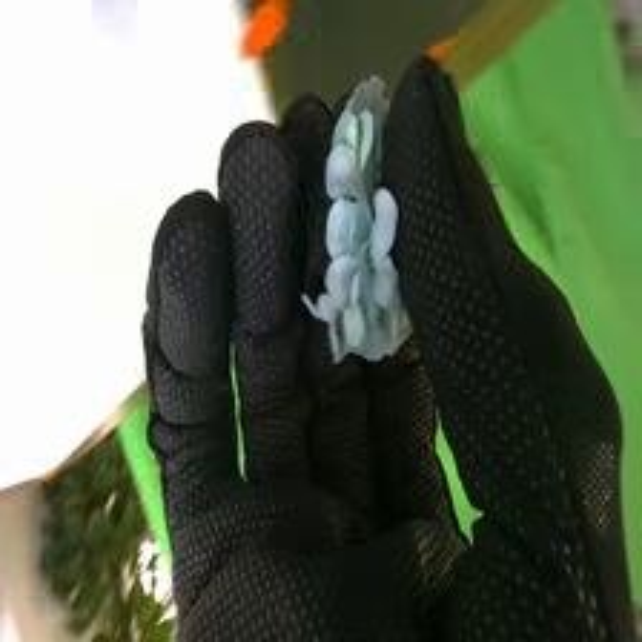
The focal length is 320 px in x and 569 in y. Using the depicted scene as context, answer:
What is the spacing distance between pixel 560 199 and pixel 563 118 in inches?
6.18

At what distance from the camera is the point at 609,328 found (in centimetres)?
113.3

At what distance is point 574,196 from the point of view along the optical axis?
1.131 meters

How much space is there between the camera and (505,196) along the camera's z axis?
1.140 metres

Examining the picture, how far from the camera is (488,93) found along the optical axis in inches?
44.78

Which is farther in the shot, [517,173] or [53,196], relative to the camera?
[517,173]

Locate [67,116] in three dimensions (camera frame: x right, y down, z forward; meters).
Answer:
(-0.085, -0.038, 0.106)

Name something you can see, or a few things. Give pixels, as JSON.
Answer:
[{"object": "pale blue flower", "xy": [362, 236]}]

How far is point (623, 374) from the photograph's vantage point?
1133mm

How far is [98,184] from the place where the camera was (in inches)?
5.12

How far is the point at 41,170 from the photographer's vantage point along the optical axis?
0.370 feet

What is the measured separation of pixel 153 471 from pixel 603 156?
5.723 ft

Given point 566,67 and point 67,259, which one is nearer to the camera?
point 67,259

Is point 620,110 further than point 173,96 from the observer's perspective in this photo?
Yes

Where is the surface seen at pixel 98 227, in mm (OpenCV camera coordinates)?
(-101, -23, 144)

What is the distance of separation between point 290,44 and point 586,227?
136.7 cm

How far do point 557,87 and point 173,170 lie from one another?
138.0 centimetres

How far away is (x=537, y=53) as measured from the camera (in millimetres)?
1119
